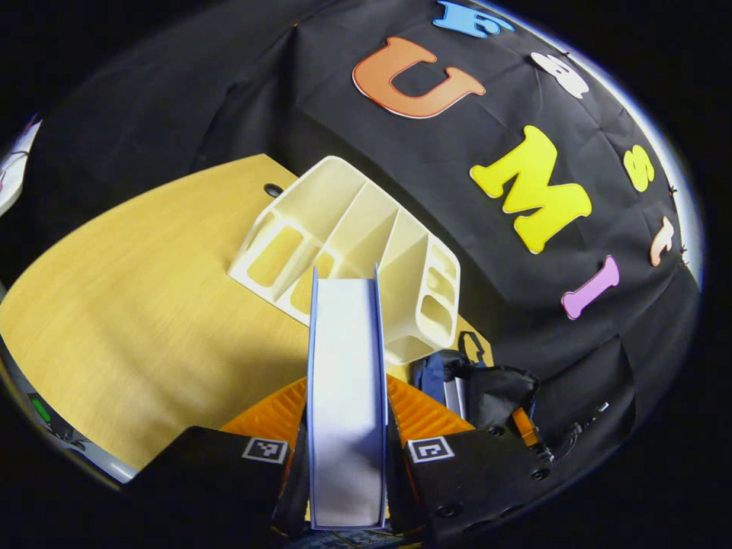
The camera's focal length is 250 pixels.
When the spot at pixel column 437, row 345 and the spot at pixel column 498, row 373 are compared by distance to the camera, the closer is the spot at pixel column 437, row 345.
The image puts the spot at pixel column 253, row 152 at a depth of 568 millimetres.
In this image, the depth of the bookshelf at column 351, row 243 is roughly 480 millimetres.
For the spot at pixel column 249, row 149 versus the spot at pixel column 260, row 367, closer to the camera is the spot at pixel column 260, row 367.
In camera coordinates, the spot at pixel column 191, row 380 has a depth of 188 millimetres.
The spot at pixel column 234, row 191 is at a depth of 392 millimetres.
